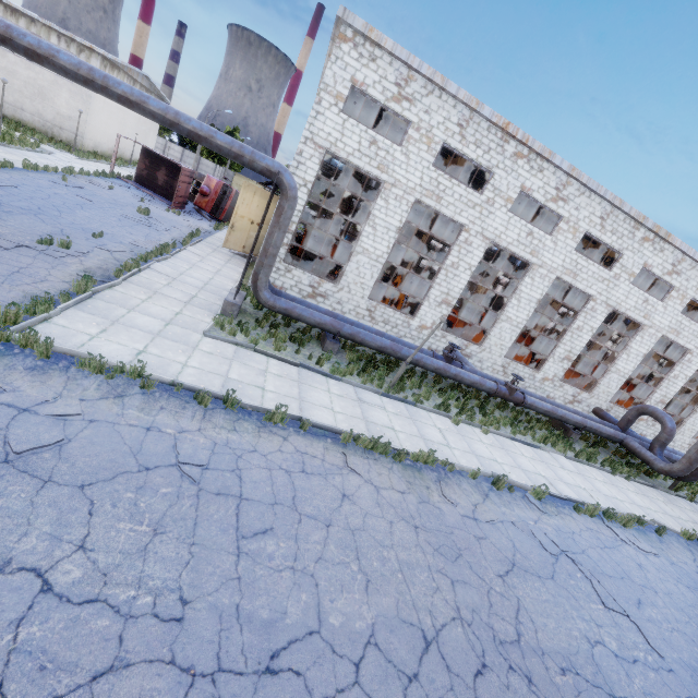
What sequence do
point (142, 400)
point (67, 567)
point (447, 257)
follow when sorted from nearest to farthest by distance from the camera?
1. point (67, 567)
2. point (142, 400)
3. point (447, 257)

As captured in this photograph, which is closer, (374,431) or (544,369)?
(374,431)

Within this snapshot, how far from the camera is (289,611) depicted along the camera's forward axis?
4.57m

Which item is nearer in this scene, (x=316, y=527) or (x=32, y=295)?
(x=316, y=527)

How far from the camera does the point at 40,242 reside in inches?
432

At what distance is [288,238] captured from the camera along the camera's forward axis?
15.9 meters

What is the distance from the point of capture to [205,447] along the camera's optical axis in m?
6.46

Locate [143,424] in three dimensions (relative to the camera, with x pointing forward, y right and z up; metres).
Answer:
(6.30, -3.71, -1.37)

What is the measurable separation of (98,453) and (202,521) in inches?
77.4

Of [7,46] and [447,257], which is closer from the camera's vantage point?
[7,46]

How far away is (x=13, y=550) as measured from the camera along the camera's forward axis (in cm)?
388

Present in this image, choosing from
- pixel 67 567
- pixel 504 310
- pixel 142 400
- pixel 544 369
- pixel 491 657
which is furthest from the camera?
pixel 544 369

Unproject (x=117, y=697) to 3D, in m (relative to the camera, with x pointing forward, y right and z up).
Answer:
(3.24, -2.15, -3.24)

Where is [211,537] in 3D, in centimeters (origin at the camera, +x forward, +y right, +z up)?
(499, -197, -269)

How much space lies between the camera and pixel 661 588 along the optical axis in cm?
903

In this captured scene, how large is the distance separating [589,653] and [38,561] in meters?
8.52

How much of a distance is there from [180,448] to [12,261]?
26.3 feet

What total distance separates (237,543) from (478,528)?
18.0ft

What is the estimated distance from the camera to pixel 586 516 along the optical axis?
10.8m

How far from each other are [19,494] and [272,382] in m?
5.74

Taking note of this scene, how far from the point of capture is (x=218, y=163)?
62.5 meters

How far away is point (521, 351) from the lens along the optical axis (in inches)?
944

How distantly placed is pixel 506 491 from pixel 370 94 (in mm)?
15466
